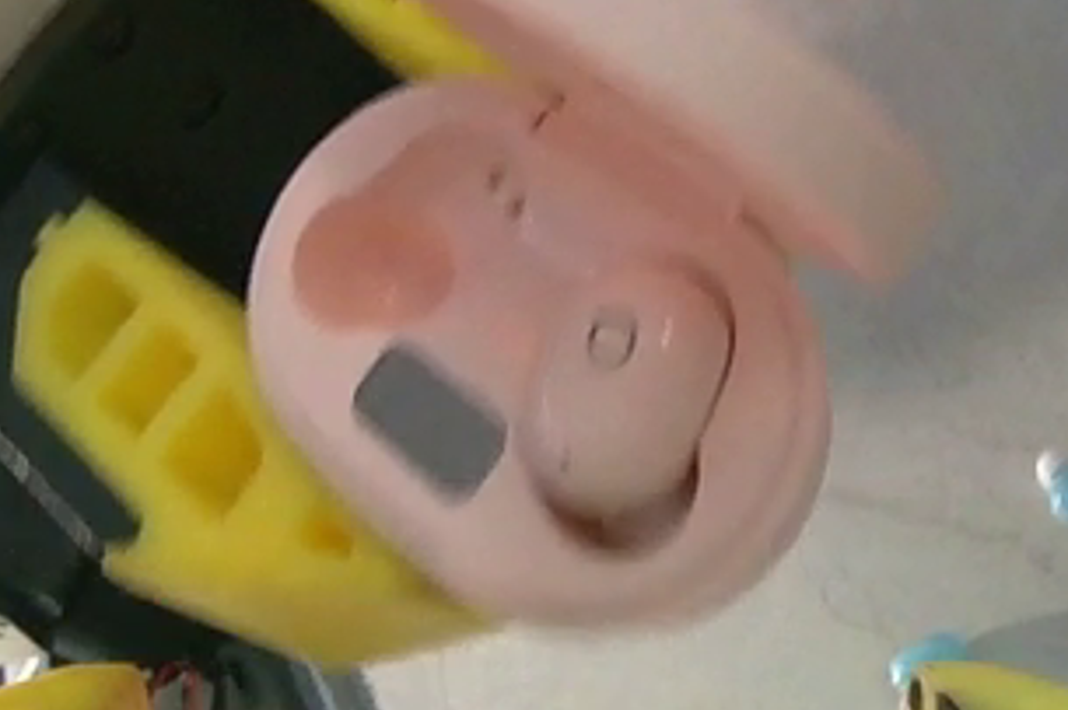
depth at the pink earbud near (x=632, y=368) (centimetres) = 11.0
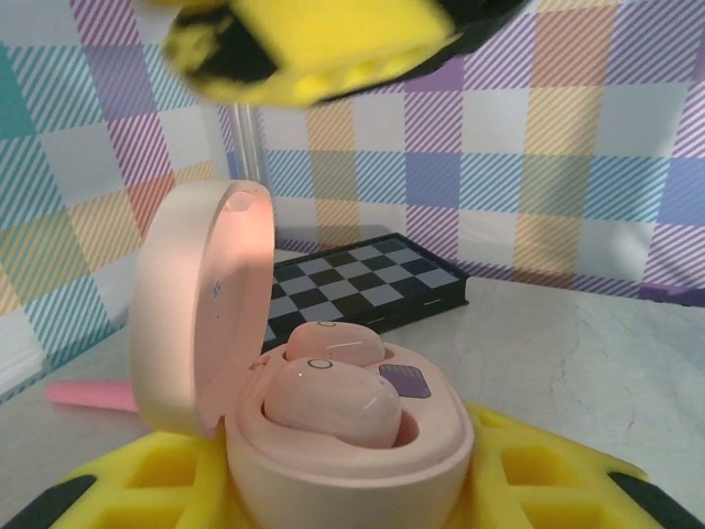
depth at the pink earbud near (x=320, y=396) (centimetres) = 5.9
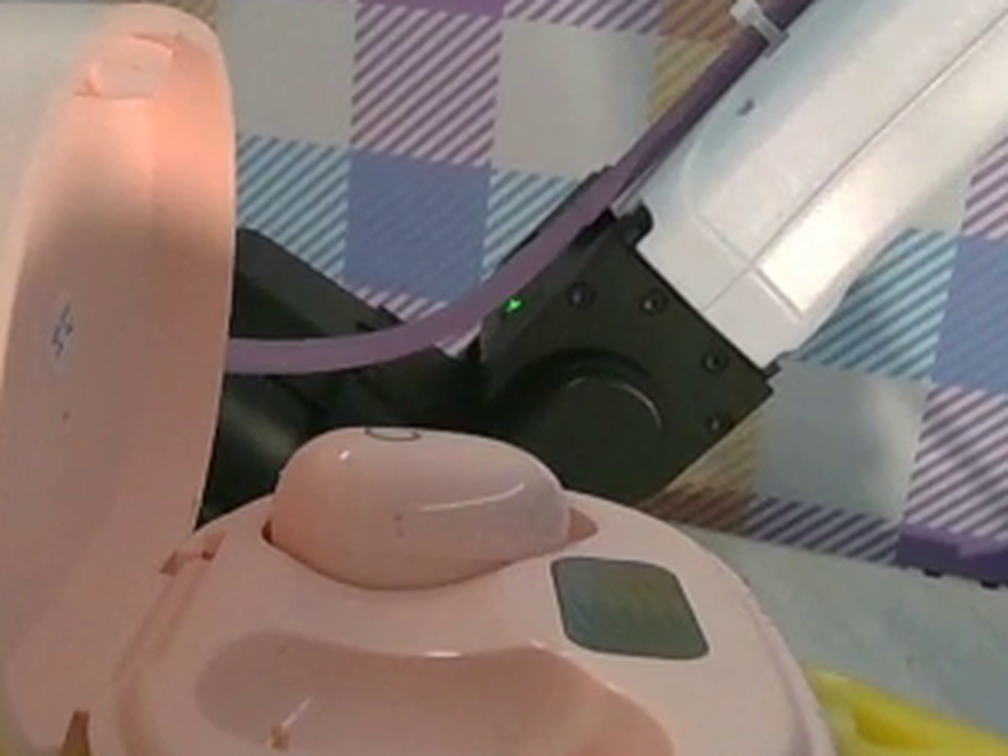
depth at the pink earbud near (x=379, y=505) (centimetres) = 8.3
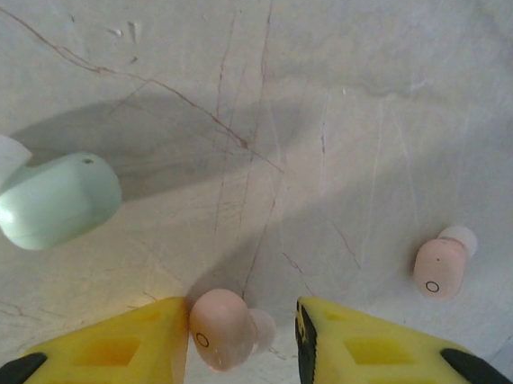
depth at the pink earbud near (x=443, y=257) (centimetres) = 11.6
